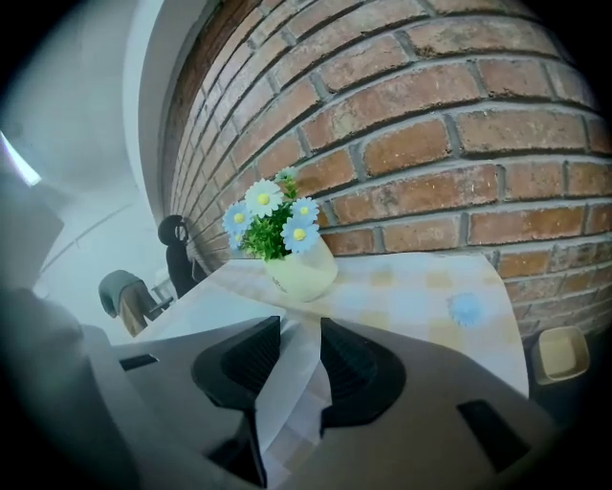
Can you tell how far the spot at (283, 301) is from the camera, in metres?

0.235 m

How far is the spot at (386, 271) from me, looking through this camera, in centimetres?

18.8 cm

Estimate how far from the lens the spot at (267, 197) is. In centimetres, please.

12.9 cm

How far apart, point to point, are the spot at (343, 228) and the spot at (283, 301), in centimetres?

16.1 cm

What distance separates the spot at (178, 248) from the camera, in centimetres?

75.8 cm

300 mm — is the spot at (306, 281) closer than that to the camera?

Yes

